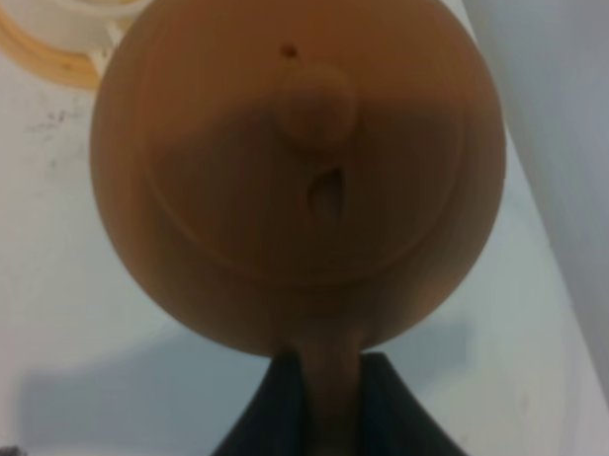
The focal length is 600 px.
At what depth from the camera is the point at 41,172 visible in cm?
20.7

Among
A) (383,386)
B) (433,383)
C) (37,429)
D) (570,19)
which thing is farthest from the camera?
(570,19)

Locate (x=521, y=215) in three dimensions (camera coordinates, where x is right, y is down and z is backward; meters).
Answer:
(0.119, -0.007, -0.332)

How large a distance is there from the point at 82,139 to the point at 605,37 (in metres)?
0.270

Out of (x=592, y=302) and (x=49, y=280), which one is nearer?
(x=49, y=280)

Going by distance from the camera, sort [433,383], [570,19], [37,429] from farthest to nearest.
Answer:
1. [570,19]
2. [433,383]
3. [37,429]

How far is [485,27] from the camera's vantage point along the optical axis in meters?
0.336

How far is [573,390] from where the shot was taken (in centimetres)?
34.1

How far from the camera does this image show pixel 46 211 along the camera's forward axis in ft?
0.676

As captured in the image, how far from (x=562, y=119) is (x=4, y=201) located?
29.3 cm

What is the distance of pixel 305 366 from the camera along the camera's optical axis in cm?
10.7

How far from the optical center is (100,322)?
211 millimetres

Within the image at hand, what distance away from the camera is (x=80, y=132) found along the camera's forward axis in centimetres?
21.4

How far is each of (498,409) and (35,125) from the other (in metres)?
0.250

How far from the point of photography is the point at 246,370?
0.238 m

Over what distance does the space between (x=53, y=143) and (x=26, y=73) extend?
25mm

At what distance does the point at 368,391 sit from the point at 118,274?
140 mm

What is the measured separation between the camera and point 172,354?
0.732ft

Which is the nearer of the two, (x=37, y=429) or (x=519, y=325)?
(x=37, y=429)

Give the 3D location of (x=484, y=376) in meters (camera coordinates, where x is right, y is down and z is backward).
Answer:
(0.091, 0.075, -0.306)

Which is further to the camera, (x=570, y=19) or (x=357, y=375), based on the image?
(x=570, y=19)

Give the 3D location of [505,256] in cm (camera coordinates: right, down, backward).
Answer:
(10.7, 1.5, -32.2)

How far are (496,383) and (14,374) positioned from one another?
22.5 centimetres
